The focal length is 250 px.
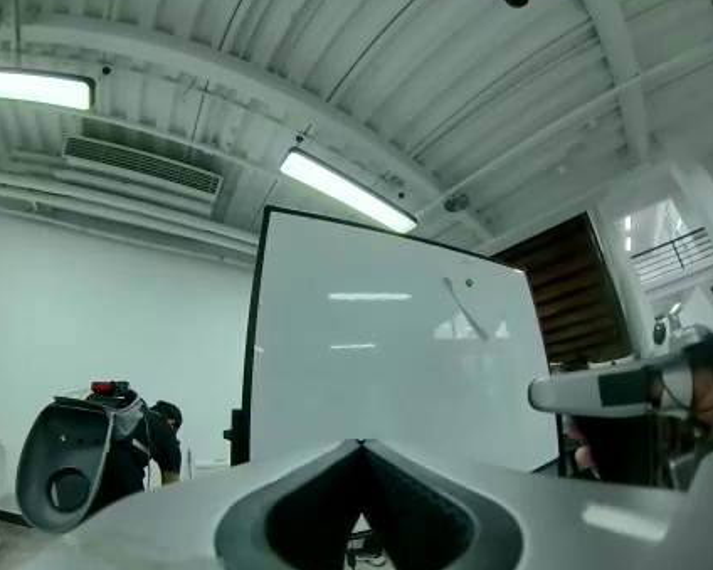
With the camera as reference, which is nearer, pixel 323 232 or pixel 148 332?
pixel 323 232

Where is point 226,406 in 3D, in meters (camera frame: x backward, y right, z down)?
(-1.992, -1.188, 1.090)

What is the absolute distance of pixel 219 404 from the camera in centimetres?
196.1

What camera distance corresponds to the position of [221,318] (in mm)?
2182

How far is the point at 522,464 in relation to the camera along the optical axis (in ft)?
2.218

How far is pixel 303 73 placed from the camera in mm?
1262

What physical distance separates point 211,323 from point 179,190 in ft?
3.884

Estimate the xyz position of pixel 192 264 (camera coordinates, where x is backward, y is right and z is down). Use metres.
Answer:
(-2.146, -1.542, -0.214)

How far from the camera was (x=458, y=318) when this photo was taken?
2.693 ft

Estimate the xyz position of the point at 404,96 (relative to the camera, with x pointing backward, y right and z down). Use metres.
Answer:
(-1.401, 0.302, -1.181)

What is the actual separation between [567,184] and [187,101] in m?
2.925

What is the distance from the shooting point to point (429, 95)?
4.545 ft

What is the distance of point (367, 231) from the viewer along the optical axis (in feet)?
2.709

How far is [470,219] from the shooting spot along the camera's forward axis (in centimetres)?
212.7

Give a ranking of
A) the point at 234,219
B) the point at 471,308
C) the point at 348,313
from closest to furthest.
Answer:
the point at 348,313, the point at 471,308, the point at 234,219

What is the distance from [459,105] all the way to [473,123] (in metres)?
0.174

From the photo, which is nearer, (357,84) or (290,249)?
(290,249)

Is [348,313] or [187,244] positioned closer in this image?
[348,313]

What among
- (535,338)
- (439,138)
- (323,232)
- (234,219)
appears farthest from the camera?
(234,219)

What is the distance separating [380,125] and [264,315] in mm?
1570

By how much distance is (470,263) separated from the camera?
0.962 m

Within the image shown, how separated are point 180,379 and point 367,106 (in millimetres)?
2547

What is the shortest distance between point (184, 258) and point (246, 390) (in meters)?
2.178
